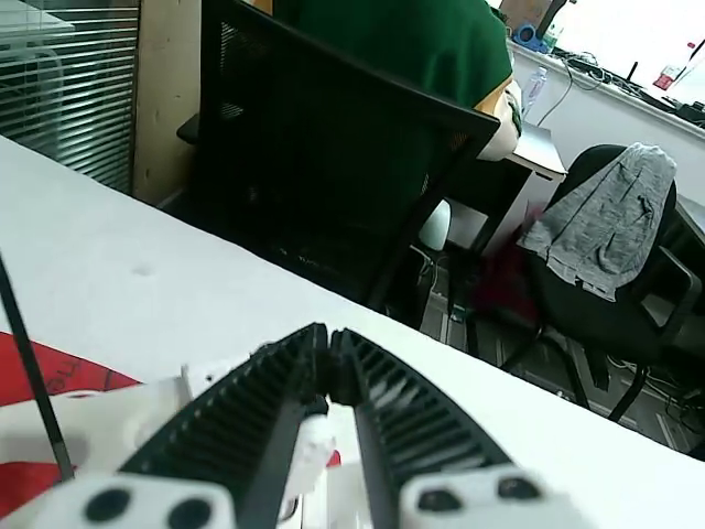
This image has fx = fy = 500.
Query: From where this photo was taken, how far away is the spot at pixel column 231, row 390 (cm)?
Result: 10.9 cm
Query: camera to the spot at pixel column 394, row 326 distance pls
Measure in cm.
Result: 64.2 cm
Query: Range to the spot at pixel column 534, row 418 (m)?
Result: 0.600 m
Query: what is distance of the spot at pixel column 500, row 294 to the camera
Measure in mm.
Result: 1994 mm
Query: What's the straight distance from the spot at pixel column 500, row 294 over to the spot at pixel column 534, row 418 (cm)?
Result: 143.8 cm
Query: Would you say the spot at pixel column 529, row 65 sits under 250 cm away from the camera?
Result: yes
